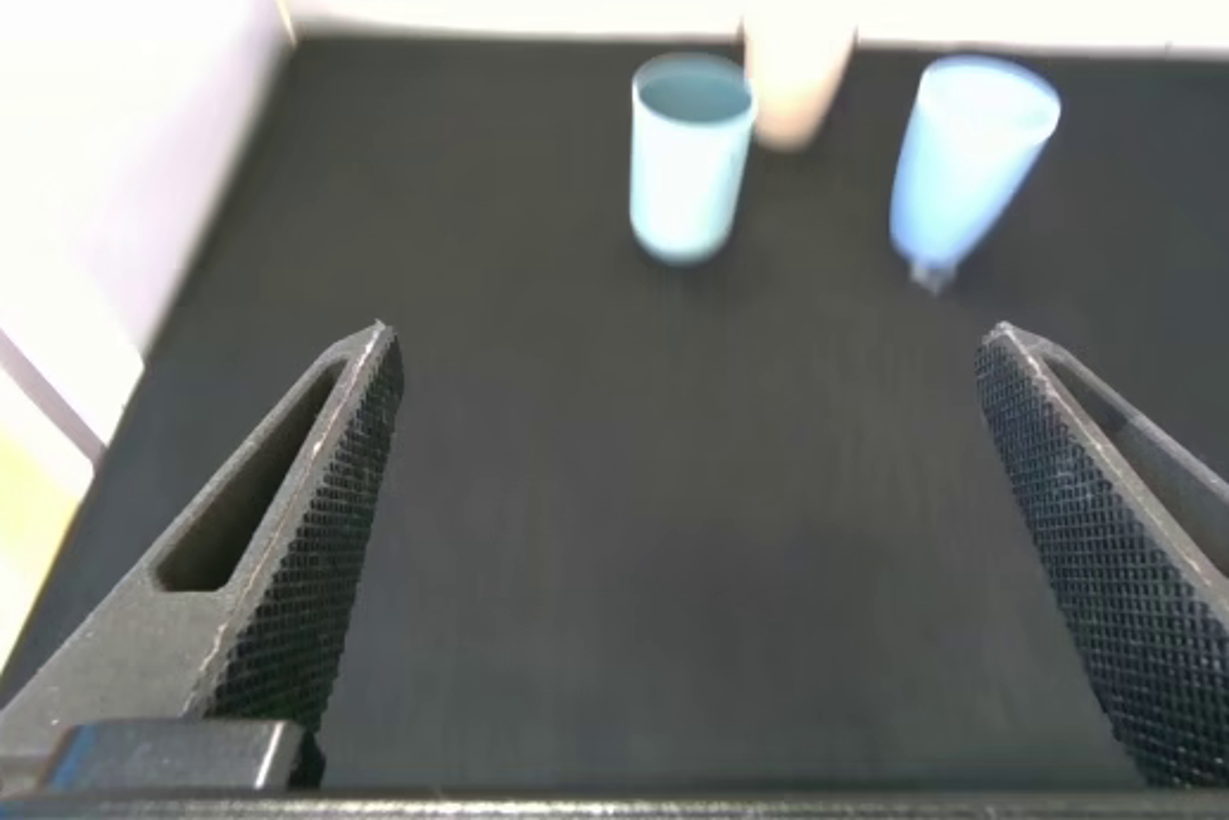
[request] If a reach ended at the teal-green cup at (690, 158) instead of the light blue cup at (966, 158), which way must the arm go to fix it, right or left?
[reply] right
[request] Putting the light blue cup at (966, 158) and the teal-green cup at (690, 158) in a lunchbox without changing their sideways order in the image, on which side does the teal-green cup at (690, 158) end up: left or right?
[reply] left
[request] If I add a logo on one half, which half keeps it off the beige cup at (799, 79), left or right?
[reply] left
